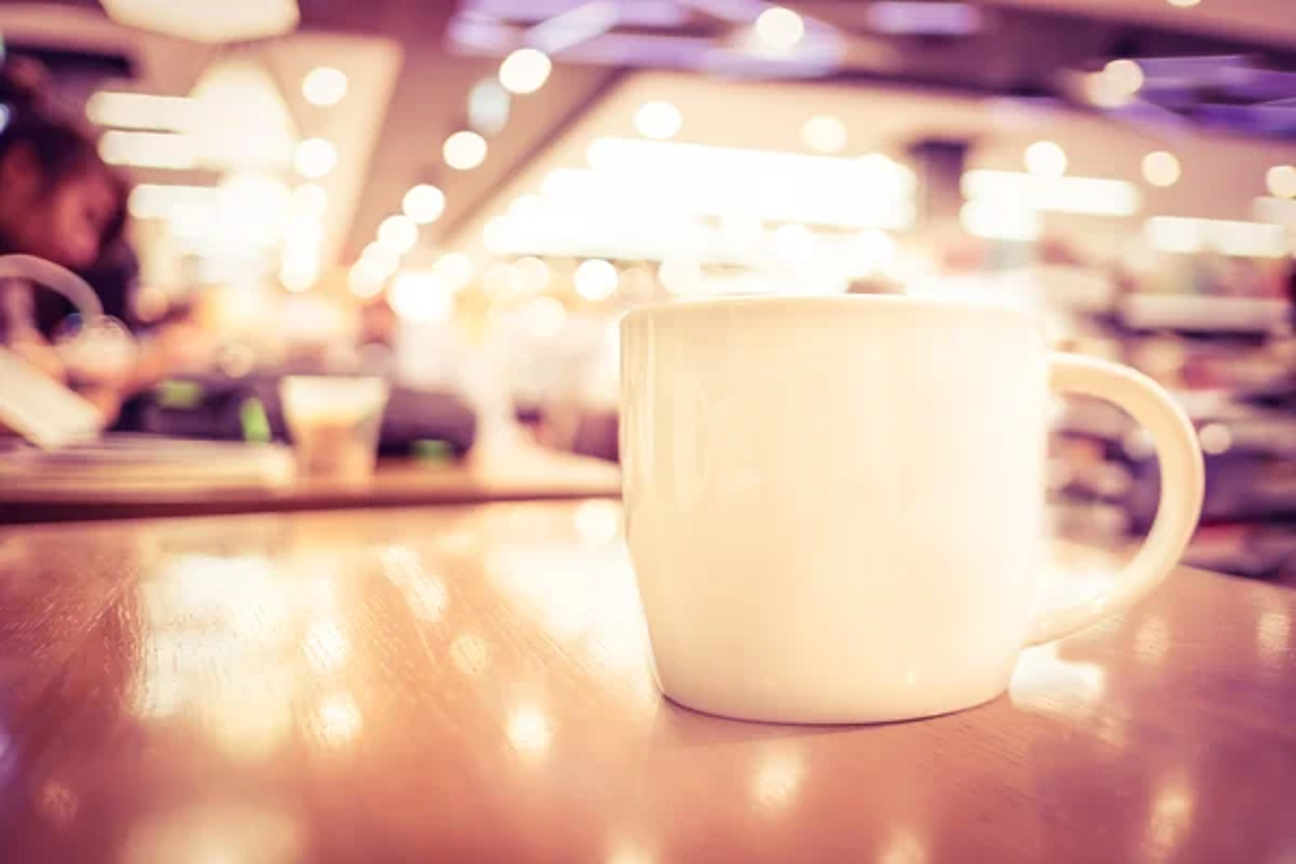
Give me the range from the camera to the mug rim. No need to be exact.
It's roughly 274mm from the lens.
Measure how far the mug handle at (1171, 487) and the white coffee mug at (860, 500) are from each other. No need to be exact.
Straight line: 77mm.
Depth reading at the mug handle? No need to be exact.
Close to 301mm.
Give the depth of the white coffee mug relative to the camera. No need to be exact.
I'd say 275mm.
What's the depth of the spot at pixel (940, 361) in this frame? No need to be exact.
I'd estimate 278mm.
